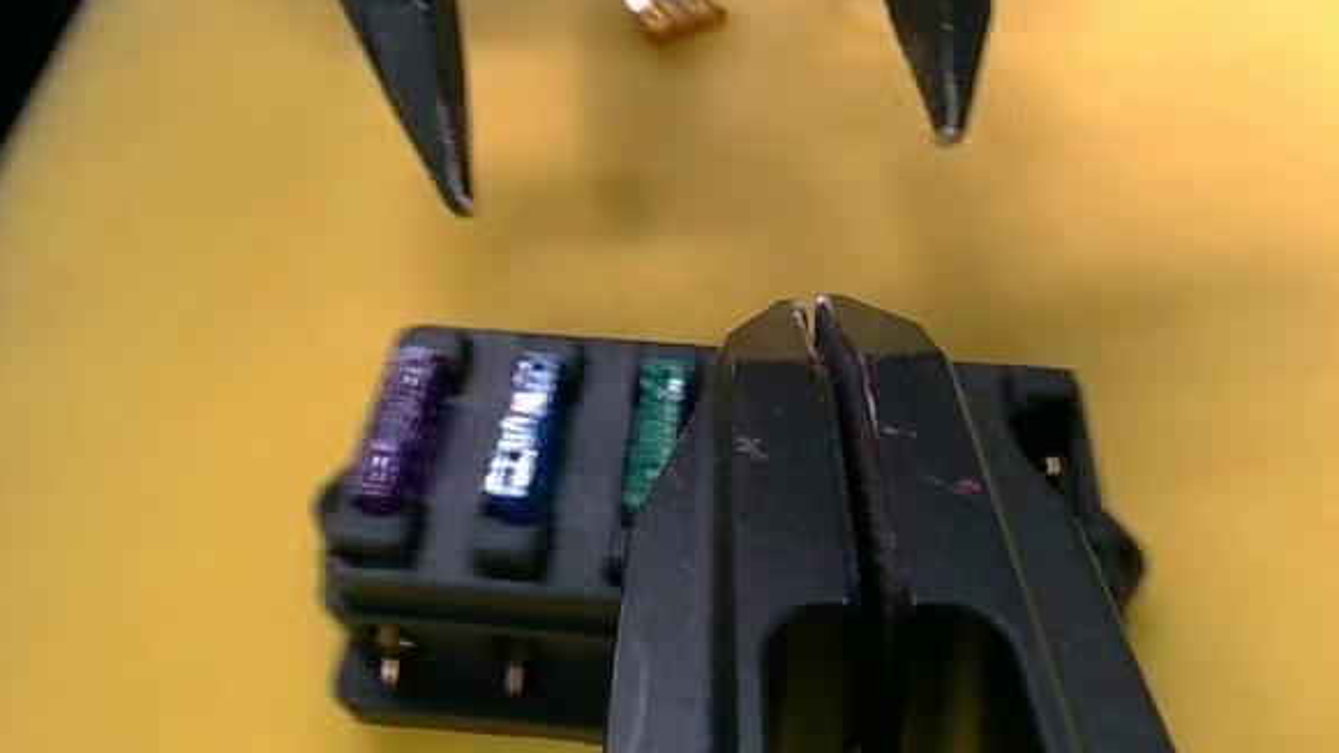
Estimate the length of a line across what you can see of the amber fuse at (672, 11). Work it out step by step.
True span ~ 1.7 cm
Endpoints: (638, 20), (712, 1)
Span in pixels = sqrt((712 - 638)**2 + (20 - 1)**2) = 76 px
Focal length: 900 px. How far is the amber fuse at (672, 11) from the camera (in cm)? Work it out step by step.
Distance from the camera = focal length * true span / span in pixels = 900 * 1.7 / 76 = 20.1 cm
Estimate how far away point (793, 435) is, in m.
0.068
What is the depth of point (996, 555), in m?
0.060
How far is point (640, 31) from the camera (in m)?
0.197
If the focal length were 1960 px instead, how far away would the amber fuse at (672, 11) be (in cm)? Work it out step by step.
Distance from the camera = focal length * true span / span in pixels = 1960 * 1.7 / 76 = 43.8 cm
